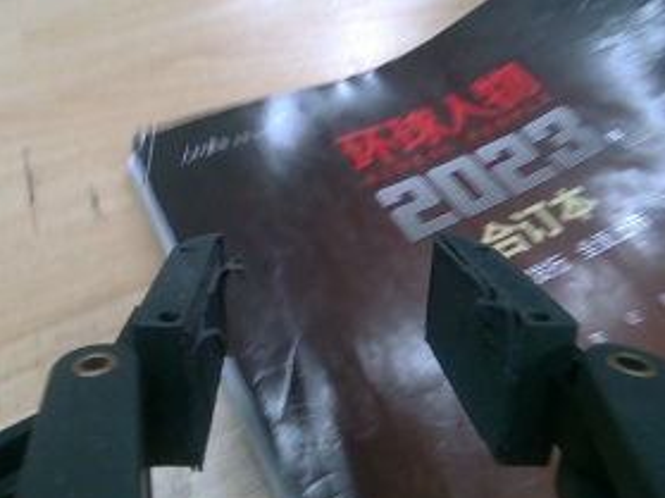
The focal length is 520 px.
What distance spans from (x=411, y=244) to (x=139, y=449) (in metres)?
0.12

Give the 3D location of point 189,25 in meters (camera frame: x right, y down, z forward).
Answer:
(-0.067, -0.105, 0.236)

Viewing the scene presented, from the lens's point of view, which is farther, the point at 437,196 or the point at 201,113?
the point at 201,113

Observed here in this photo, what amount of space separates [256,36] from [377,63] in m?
0.06

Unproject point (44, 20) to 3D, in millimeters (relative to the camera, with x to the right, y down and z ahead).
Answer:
(-139, -111, 234)

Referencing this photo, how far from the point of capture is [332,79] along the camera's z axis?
21.7cm

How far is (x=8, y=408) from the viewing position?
132 millimetres

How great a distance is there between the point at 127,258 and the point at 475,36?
0.17 m

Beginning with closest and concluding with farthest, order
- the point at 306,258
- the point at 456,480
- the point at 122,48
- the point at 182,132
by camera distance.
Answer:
the point at 456,480 → the point at 306,258 → the point at 182,132 → the point at 122,48

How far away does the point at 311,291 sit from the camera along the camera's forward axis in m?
0.15

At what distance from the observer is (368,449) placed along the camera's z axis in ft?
0.43

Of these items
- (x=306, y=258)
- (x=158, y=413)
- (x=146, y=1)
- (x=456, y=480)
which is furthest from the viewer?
(x=146, y=1)

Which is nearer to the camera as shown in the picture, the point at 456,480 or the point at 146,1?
the point at 456,480

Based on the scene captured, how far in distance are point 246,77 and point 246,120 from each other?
0.03 metres

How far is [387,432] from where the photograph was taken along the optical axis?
134 mm

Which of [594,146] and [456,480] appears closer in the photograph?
[456,480]

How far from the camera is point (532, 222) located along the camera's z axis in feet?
0.56

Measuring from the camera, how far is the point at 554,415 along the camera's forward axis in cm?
6.9

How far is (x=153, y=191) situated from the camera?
0.570ft

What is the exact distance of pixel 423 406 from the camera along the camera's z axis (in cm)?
13.7

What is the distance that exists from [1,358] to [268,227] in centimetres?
8.8

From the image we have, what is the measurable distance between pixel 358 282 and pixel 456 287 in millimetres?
72

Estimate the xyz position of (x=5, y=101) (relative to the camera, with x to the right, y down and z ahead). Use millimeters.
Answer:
(-136, -62, 200)
